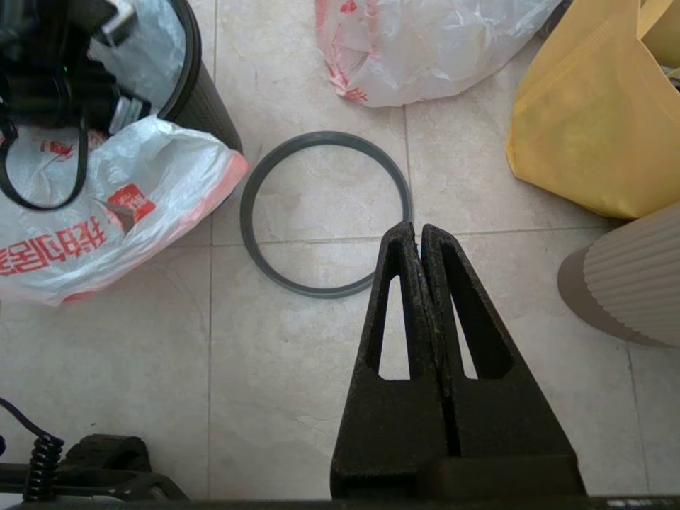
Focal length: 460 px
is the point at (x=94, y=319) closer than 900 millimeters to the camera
yes
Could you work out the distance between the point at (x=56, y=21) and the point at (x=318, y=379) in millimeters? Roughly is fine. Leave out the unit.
485
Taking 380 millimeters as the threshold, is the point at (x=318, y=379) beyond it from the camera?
yes
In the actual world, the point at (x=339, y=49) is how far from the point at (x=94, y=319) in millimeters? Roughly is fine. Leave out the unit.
521
